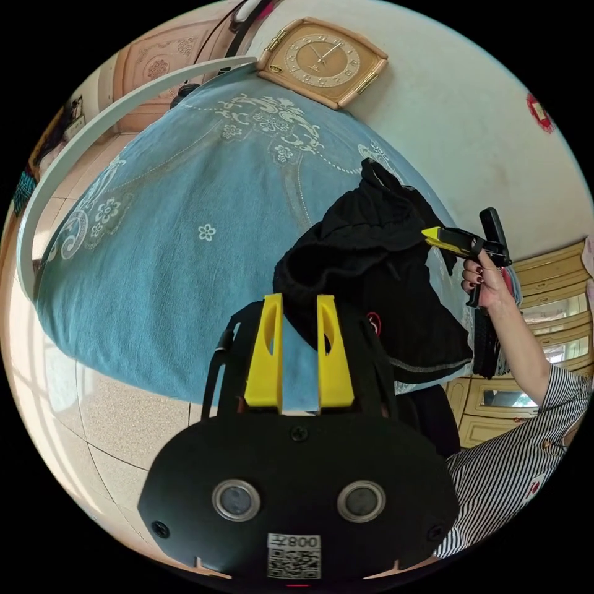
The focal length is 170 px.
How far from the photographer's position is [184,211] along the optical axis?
19.4cm

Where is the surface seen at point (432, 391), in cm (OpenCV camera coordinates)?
(50.6, 33.9, 48.8)

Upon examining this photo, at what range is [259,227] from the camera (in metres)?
0.248

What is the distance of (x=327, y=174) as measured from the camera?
0.344m

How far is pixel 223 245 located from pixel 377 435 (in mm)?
251

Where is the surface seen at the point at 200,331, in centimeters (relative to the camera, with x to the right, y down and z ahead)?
(-12.2, 3.6, 19.0)

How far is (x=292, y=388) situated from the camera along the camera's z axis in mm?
235

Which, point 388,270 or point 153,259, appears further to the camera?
point 388,270

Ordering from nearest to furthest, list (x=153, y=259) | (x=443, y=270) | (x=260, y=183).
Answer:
(x=153, y=259) → (x=260, y=183) → (x=443, y=270)

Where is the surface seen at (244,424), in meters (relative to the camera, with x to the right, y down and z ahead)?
(-0.019, 0.042, 0.049)

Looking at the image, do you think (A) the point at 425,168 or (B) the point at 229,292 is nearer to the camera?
(B) the point at 229,292

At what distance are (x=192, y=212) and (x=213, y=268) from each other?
93mm

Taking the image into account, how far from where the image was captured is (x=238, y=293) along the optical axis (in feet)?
0.722

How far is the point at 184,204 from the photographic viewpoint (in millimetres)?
193

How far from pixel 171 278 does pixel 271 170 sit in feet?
0.872

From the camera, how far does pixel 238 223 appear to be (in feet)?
0.764

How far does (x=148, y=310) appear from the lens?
161 mm

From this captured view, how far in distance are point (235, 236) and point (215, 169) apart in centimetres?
13.9

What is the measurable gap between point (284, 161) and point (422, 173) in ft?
3.374

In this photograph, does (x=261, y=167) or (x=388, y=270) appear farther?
(x=388, y=270)

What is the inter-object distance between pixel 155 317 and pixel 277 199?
10.30 inches

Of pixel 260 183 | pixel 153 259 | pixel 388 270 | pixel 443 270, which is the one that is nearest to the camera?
pixel 153 259

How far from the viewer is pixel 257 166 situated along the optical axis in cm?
26.1
